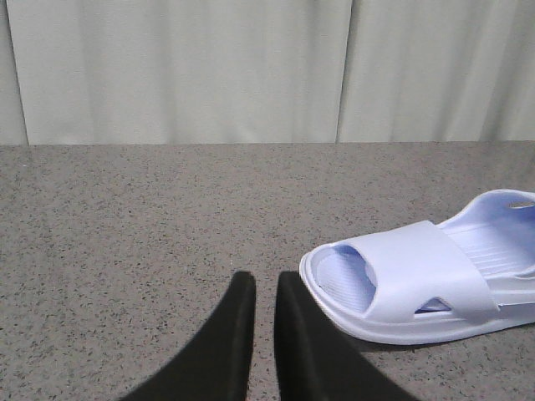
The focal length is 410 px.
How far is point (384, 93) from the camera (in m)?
0.619
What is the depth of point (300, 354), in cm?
7.5
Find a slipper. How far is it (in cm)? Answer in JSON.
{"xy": [420, 283], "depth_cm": 28.4}
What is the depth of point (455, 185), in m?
0.547
